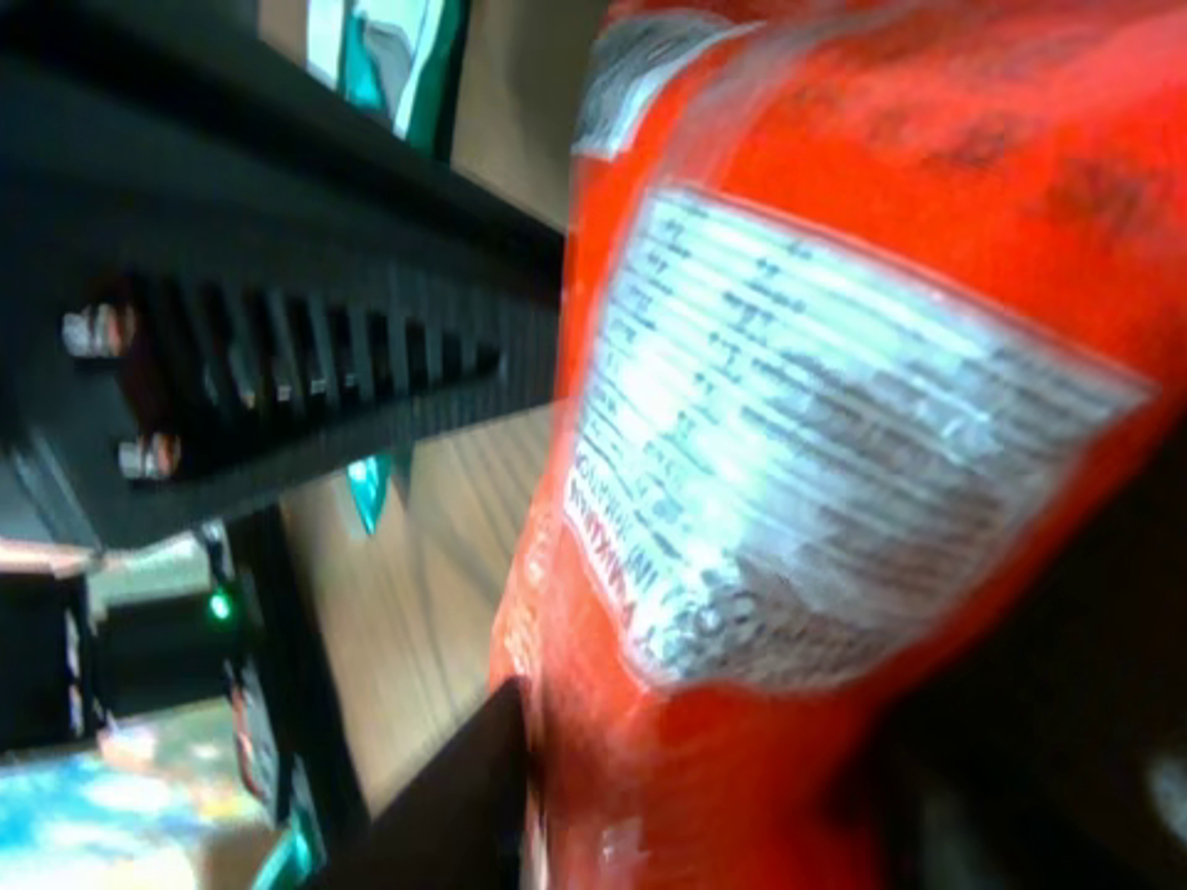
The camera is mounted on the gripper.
**Question:** if the fingers only open to 4 in, is the white barcode label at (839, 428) too wide for them?
Options: Yes | No
**Answer:** No

**Question:** Looking from the white barcode label in the image, is the red bag at (953, 221) up or down?
Options: up | down
**Answer:** up

